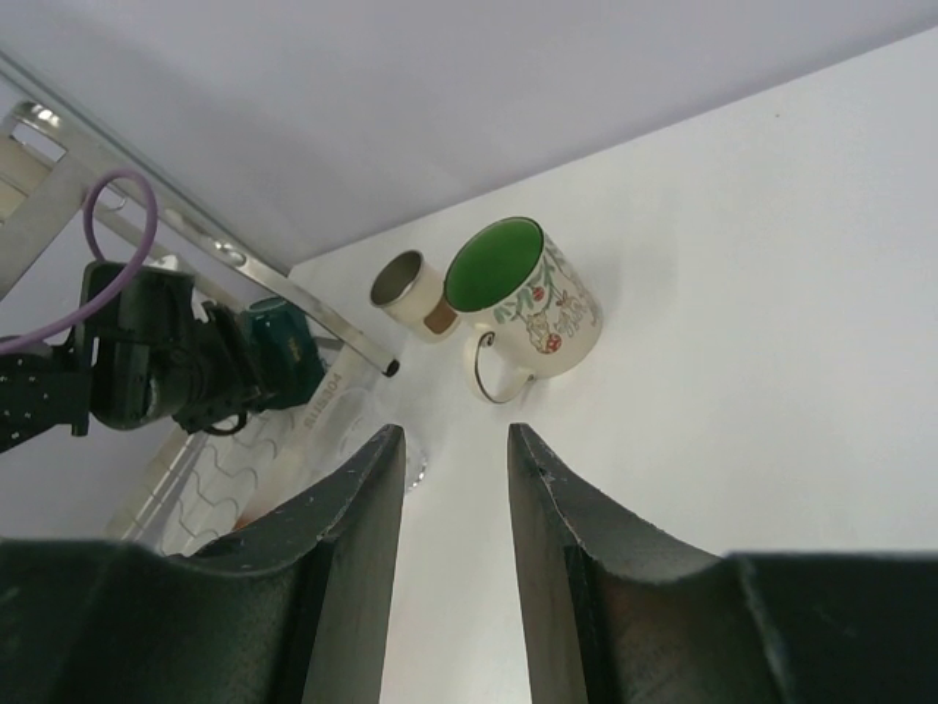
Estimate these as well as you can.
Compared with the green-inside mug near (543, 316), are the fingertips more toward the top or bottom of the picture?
bottom
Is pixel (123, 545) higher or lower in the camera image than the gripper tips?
lower
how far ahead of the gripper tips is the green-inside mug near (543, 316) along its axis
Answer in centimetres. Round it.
24 cm
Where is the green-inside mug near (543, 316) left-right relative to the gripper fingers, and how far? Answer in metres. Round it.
0.06 m right
